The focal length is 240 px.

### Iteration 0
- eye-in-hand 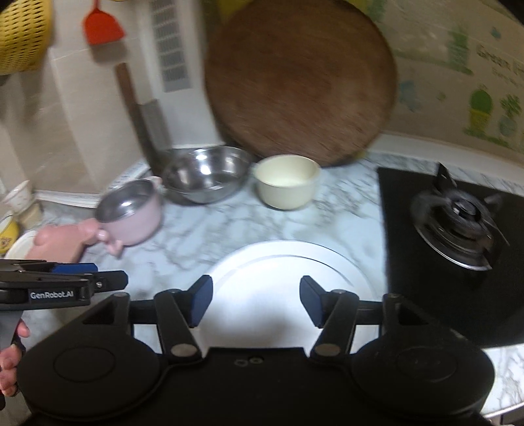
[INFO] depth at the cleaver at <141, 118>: 45.2 cm

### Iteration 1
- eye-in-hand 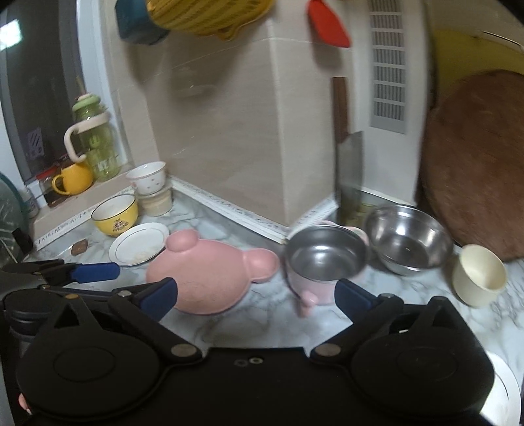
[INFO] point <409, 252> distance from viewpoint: 40.5 cm
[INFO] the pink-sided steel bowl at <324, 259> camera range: 38.8 cm
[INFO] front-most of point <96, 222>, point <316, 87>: point <316, 87>
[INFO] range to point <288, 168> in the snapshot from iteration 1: 34.5 cm
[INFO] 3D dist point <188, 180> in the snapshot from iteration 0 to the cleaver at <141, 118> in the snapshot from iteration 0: 17.9 cm
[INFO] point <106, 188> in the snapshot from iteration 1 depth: 58.6 cm
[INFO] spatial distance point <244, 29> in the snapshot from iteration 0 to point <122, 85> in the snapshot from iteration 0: 26.5 cm
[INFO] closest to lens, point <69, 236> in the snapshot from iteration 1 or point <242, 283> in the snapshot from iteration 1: point <242, 283> in the snapshot from iteration 1
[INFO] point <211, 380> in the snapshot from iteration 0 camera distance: 4.6 cm
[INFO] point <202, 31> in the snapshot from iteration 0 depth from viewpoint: 38.7 cm
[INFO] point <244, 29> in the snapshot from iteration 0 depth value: 34.0 cm
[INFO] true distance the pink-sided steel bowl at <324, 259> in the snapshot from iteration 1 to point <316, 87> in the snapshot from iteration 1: 27.5 cm
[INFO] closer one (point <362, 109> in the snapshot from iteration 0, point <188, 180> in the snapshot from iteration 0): point <362, 109> in the snapshot from iteration 0
